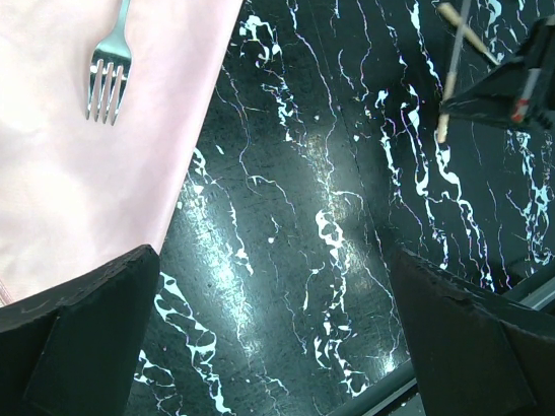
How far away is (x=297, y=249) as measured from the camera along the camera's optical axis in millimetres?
383

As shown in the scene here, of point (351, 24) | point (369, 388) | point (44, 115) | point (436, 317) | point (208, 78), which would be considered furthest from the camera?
point (369, 388)

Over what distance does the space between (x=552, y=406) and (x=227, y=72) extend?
0.332 metres

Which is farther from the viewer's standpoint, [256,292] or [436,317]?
[256,292]

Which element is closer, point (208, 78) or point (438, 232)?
point (208, 78)

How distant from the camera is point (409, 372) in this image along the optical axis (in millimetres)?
450

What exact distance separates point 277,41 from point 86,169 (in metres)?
0.201

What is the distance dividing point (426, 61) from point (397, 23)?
0.177ft

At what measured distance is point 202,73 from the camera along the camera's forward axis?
332mm

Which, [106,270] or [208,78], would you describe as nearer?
[106,270]

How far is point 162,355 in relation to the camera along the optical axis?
0.338m

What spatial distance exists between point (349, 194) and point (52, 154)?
0.266 metres

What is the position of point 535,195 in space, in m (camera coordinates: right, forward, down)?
(0.344, 0.519, -0.017)

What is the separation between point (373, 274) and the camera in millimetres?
421

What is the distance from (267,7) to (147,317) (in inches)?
12.37

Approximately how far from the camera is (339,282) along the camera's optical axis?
0.405 m

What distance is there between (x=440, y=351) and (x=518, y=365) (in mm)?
34

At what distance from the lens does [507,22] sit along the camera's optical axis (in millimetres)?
481

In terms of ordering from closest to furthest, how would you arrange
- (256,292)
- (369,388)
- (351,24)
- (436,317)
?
(436,317) → (256,292) → (351,24) → (369,388)

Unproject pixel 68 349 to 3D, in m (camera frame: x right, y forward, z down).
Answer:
(-0.044, 0.084, 0.030)

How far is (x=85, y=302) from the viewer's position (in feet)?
0.297

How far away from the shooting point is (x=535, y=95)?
0.344m

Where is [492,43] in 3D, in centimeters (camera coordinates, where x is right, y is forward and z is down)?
(26.2, 47.3, -20.1)
